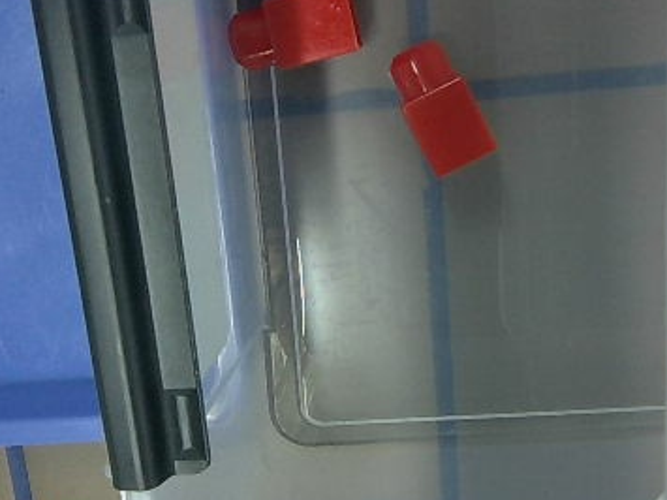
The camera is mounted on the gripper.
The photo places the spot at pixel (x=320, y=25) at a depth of 0.383 m.
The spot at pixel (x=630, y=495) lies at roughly 0.476 m from the camera.
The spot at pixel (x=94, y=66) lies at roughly 0.257 m from the camera.
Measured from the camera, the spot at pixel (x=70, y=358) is 0.469 m away.
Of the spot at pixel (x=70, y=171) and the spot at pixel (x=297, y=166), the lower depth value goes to the spot at pixel (x=70, y=171).
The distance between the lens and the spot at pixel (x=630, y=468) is 0.472 m.
